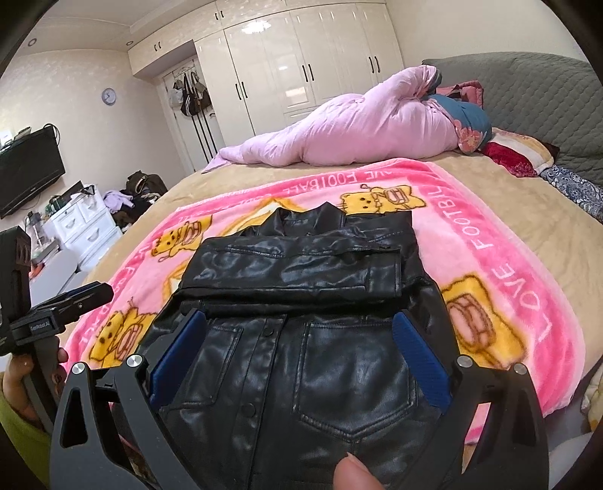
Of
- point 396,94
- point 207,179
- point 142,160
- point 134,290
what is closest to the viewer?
point 134,290

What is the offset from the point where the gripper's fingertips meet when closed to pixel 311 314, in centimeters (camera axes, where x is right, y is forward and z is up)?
(1.4, 18.0, -5.4)

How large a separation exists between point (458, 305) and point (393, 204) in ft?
1.043

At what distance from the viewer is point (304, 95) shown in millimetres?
2235

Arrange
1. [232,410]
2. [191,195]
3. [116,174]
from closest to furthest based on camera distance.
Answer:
[232,410], [191,195], [116,174]

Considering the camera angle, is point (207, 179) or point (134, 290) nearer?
point (134, 290)

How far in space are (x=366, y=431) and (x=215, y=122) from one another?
354.8cm

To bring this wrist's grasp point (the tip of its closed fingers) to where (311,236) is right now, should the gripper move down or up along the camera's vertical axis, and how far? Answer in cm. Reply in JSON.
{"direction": "up", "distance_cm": 5.7}

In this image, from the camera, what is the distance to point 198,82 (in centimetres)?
240.2

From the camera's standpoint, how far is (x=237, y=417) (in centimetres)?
19.9

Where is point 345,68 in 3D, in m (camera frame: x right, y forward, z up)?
(0.520, 2.009, 2.055)

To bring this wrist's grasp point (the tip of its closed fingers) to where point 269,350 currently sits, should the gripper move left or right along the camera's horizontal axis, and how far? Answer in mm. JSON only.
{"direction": "left", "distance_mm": 39}

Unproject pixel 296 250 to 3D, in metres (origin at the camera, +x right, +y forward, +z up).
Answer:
(-0.006, 0.395, -0.004)

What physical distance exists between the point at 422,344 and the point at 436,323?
18.3 cm

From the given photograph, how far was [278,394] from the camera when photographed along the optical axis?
21.4 centimetres

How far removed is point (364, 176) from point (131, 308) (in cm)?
73.5

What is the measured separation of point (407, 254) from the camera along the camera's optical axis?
33.0cm

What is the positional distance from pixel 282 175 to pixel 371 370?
3.010ft

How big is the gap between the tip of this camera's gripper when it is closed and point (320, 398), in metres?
0.139

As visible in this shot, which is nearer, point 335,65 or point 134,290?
point 134,290

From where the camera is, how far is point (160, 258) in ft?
1.924

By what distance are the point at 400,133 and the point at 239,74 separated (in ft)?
7.617

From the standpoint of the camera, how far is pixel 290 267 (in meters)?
0.367

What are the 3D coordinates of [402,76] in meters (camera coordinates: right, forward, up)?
(0.441, 0.717, 0.740)

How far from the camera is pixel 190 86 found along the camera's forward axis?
7.977 ft

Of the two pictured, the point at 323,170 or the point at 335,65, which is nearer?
the point at 323,170

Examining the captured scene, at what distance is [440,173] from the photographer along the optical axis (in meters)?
0.594
